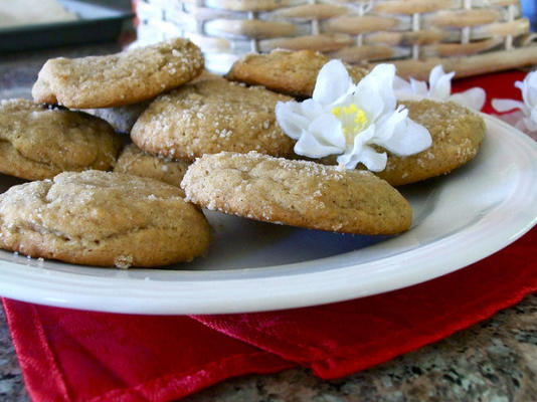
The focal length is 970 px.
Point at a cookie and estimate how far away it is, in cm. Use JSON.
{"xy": [296, 194], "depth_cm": 26.8}
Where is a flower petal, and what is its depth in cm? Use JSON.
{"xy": [376, 91], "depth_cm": 33.0}
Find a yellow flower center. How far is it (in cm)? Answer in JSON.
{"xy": [351, 121], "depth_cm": 33.1}
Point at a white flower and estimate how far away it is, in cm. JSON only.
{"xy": [352, 119], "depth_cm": 33.0}
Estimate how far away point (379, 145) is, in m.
0.322
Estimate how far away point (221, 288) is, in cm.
24.6
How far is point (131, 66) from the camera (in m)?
0.326
